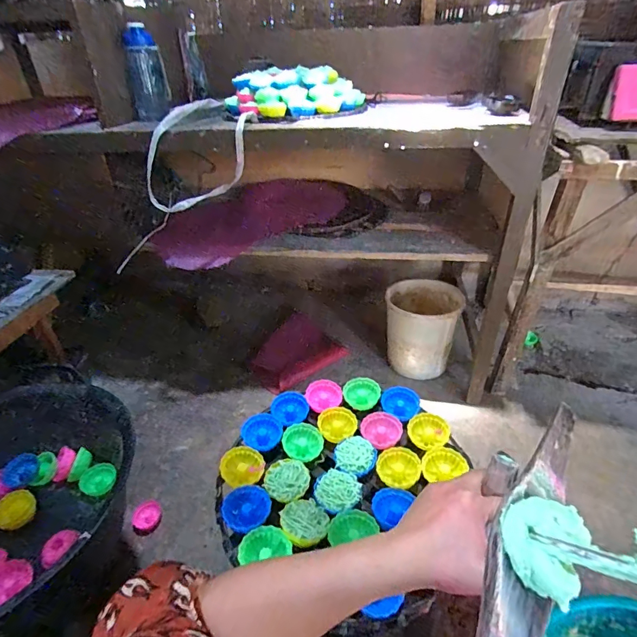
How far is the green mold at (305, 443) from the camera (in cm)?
63.0
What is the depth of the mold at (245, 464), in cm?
59.5
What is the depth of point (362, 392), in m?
0.69
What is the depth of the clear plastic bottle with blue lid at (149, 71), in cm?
96.9
